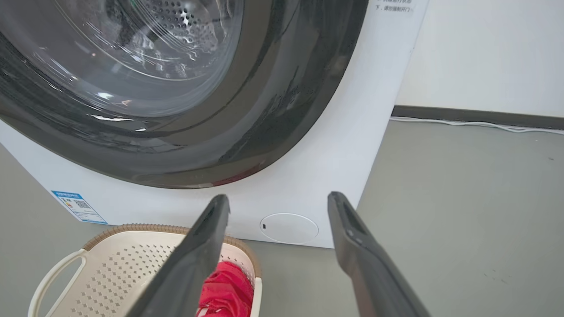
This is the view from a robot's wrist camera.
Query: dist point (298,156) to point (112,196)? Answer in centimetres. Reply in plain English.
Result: They're about 35.6 centimetres apart.
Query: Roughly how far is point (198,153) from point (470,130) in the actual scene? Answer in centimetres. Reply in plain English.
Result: My estimate is 83.1 centimetres.
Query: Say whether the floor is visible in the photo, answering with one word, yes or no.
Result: Yes
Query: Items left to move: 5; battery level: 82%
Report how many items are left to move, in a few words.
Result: 5 items
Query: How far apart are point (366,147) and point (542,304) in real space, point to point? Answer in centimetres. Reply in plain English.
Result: 47.9 centimetres or so.
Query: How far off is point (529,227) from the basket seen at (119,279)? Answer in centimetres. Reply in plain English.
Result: About 83.6 centimetres apart.
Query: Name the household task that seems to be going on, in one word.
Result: Laundry
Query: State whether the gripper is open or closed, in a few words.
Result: The gripper is open.
